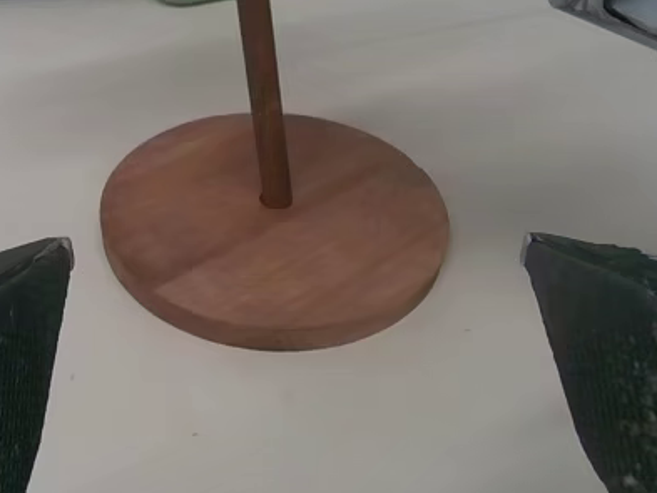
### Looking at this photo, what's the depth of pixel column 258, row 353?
9 inches

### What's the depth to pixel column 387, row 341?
9 inches

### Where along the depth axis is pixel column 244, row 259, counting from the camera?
10 inches

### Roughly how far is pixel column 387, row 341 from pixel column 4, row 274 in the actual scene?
7 inches

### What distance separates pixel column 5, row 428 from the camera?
3 inches

